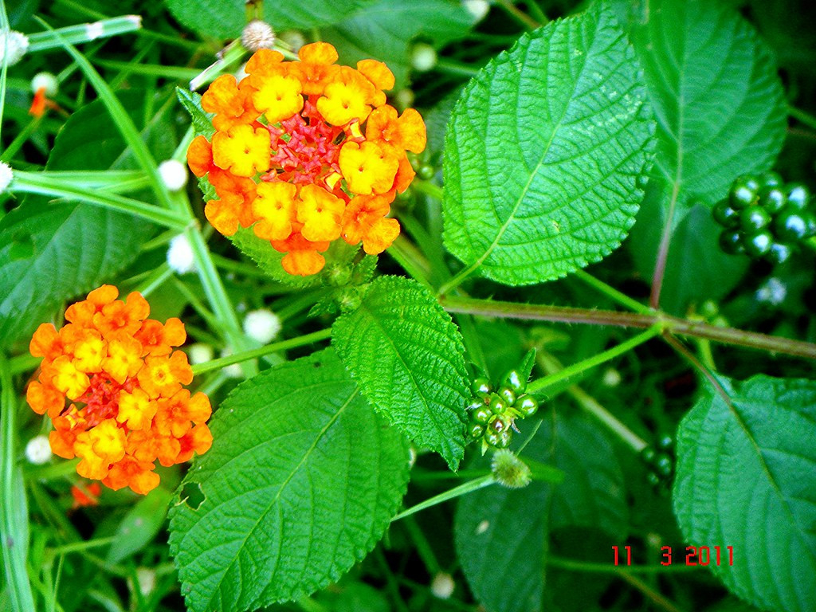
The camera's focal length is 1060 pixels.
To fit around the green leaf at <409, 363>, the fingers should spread 1.8cm.
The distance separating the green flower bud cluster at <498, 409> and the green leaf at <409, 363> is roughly 1.6cm.
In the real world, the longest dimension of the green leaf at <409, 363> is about 3.3cm.
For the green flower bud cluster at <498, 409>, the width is 1.3cm.
